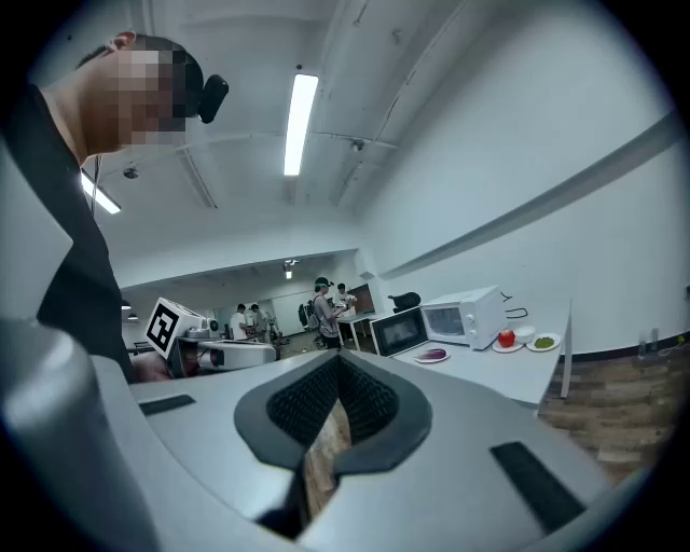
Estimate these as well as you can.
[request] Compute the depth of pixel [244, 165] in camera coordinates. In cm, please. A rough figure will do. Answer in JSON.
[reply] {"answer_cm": 205}
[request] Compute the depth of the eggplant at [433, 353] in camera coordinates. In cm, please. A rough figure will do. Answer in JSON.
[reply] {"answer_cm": 74}
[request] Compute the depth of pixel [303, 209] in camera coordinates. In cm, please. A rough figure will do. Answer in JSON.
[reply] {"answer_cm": 327}
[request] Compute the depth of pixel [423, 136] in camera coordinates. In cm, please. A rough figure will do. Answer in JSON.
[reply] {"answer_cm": 160}
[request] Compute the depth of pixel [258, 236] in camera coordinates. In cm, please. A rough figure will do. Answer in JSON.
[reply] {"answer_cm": 286}
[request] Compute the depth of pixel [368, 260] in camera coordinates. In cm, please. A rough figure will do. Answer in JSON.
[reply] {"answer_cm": 340}
